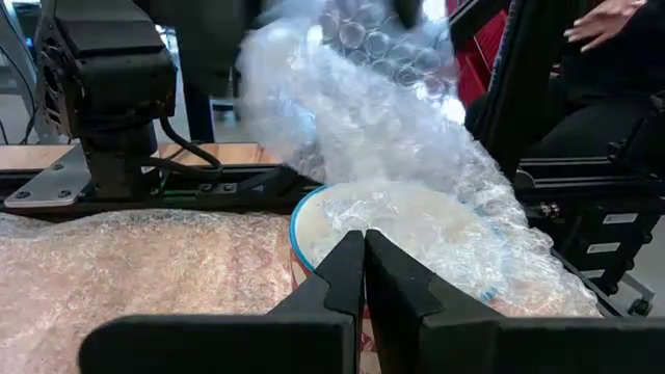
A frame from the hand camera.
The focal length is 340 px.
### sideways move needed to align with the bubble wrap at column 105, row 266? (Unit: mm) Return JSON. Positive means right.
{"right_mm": -178}

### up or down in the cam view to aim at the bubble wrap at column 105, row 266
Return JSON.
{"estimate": "down"}

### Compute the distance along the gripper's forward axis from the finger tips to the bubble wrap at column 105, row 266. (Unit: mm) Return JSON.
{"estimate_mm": 113}

